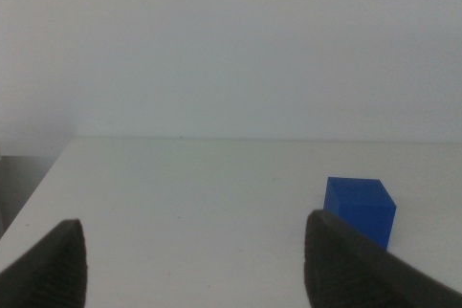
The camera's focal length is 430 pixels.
**To grab the blue cube at (357, 209), do I steer left or right?**
right

